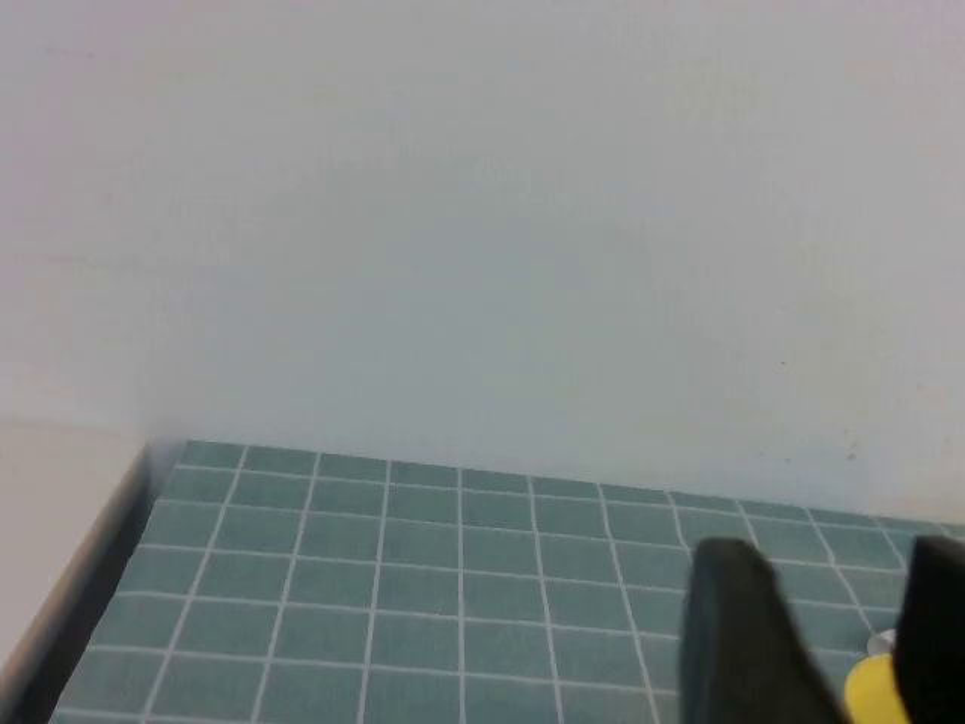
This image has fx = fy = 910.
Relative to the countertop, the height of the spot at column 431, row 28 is 0.281 m.
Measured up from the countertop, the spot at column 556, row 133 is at 0.234 m.
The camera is 0.342 m above the countertop.
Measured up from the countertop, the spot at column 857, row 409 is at 0.076 m.
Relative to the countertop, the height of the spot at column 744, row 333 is 0.122 m.
